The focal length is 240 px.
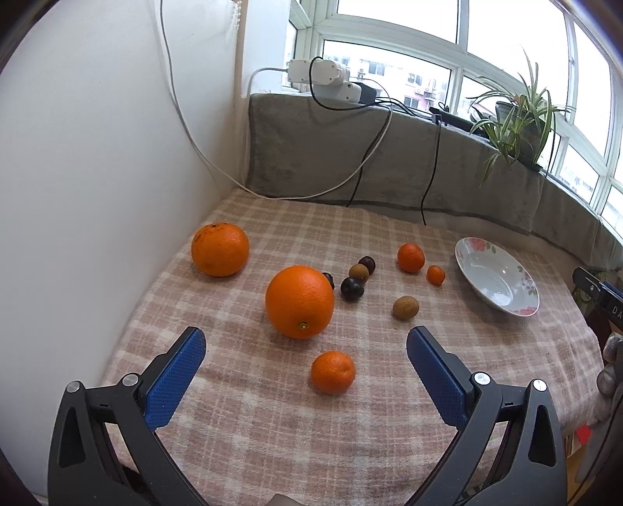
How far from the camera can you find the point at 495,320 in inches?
9.92

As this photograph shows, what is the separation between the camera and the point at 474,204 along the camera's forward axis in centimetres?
40.4

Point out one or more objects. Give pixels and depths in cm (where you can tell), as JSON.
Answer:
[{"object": "small mandarin", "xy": [333, 372], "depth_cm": 17.1}, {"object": "white wall", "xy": [97, 175]}]

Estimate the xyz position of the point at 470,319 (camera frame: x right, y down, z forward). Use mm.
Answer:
(217, 80, 256)

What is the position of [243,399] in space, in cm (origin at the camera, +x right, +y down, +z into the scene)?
(-5.3, 11.8, 16.9)

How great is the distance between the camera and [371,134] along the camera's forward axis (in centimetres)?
36.7

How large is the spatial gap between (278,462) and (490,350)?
26.3 centimetres

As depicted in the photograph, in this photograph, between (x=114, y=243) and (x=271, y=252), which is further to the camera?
(x=271, y=252)

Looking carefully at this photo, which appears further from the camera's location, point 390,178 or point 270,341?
point 390,178

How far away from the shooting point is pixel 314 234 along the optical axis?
367 mm

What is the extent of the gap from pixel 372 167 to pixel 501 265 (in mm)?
302

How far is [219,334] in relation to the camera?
217 mm

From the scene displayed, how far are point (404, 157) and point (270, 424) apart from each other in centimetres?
44.0

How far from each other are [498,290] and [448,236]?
15.4cm

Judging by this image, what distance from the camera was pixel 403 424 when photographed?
15.8 centimetres

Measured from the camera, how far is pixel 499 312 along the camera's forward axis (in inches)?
10.32

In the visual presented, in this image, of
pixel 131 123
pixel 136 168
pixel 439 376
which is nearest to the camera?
pixel 439 376

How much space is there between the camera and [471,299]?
28.2cm
